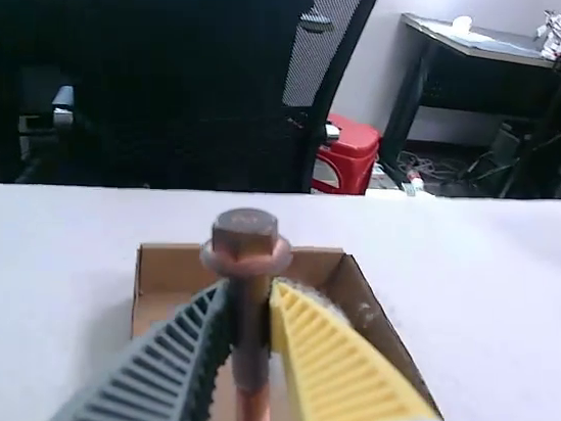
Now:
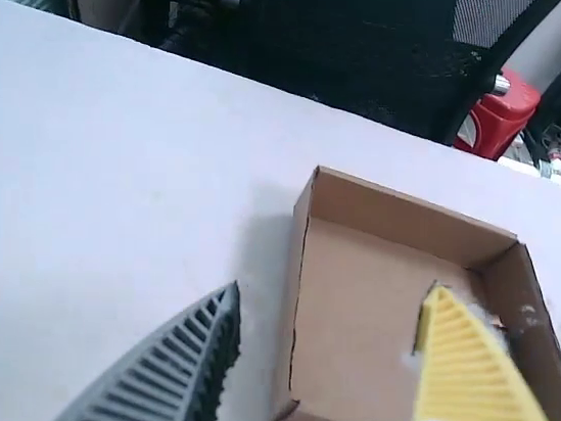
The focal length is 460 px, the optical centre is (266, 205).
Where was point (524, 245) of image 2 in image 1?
[351, 256]
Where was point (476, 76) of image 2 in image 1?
[309, 131]
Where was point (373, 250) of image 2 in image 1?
hidden
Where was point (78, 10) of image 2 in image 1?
out of view
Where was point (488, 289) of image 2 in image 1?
[337, 303]
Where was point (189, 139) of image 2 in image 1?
[25, 258]
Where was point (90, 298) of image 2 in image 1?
out of view
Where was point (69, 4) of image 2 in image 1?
out of view
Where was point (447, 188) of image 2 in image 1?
[287, 228]
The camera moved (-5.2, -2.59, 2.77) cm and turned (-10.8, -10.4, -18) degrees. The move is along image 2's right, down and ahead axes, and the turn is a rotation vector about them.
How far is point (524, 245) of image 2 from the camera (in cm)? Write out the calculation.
In image 1: (351, 256)
Lens distortion: small
Corrected for the turn = (351, 256) rotated by (10.8, 10.4, 18) degrees = (432, 209)
Disparity in x = 432 - 524 = -92 px
Pixels from centre = 432 - 266 = 166 px
Depth = (focal length · move right - pixels from centre · move ahead) / disparity = (460 · (-5.2) - 166 · 2.77) / (-92) = (-2392 - 459.82) / (-92) = -2851.82 / (-92) = 31.0 cm
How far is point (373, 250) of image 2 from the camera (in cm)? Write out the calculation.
In image 1: hidden, so can't triangulate
Depth by eye ≈ 31.7 cm
